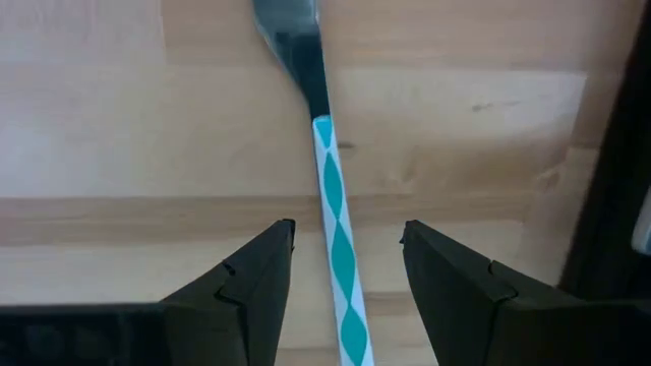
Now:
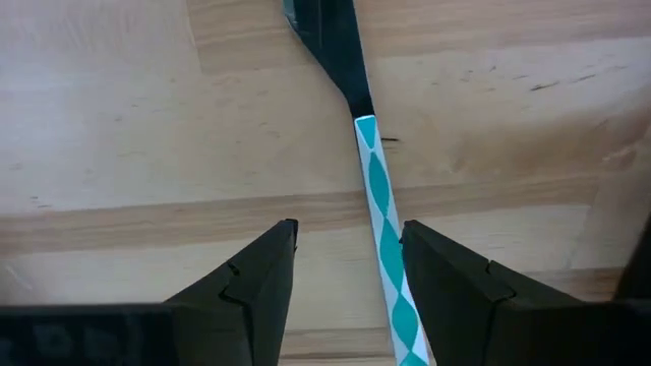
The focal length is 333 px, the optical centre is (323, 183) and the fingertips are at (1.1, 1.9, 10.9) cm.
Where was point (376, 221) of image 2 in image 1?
[329, 227]
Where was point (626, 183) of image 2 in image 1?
[552, 203]
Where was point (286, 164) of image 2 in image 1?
[242, 163]
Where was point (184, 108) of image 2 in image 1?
[144, 96]
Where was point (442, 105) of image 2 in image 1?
[395, 116]
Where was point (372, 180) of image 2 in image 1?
[327, 183]
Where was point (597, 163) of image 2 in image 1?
[528, 182]
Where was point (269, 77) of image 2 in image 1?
[232, 74]
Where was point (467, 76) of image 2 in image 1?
[417, 91]
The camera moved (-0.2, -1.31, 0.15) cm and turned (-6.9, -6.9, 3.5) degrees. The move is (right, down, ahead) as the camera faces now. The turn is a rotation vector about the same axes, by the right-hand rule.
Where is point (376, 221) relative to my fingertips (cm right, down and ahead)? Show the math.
Match in image 1: (329, 227)
Lens distortion: small
With the camera's turn undone = (329, 227) rotated by (6.9, 6.9, -3.5) degrees = (371, 185)
Shift in y = 185 - 221 = -36 px
Pixels from centre = 185 - 183 = 2 px
Depth = (focal length * move down - pixels from centre * move ahead) / shift = (333 * (-1.31) - 2 * 0.15) / (-36) = (-436.23 - 0.3) / (-36) = -436.53 / (-36) = 12.1 cm
Right of the camera = (x - centre x) * depth / focal length = (376 - 323) * 12.1 / 333 = 1.9 cm
Down from the camera = (y - centre y) * depth / focal length = (221 - 183) * 12.1 / 333 = 1.4 cm
From the fingertips = (right, down, depth) - fingertips = (1.9, 1.4, 12.1) - (1.1, 1.9, 10.9) = (0.8, -0.5, 1.2) cm
Between the fingers? maybe
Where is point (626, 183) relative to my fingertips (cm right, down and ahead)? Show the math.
Match in image 1: (552, 203)
Lens distortion: small
With the camera's turn undone = (552, 203) rotated by (6.9, 6.9, -3.5) degrees = (617, 146)
Shift in y = 146 - 183 = -37 px
Pixels from centre = 146 - 183 = -37 px
Depth = (focal length * move down - pixels from centre * move ahead) / shift = (333 * (-1.31) - (-37) * 0.15) / (-37) = (-436.23 - (-5.55)) / (-37) = -430.68 / (-37) = 11.6 cm
Right of the camera = (x - centre x) * depth / focal length = (626 - 323) * 11.6 / 333 = 10.6 cm
Down from the camera = (y - centre y) * depth / focal length = (183 - 183) * 11.6 / 333 = 0.0 cm
From the fingertips = (right, down, depth) - fingertips = (10.6, 0.0, 11.6) - (1.1, 1.9, 10.9) = (9.5, -1.9, 0.7) cm
Between the fingers? no
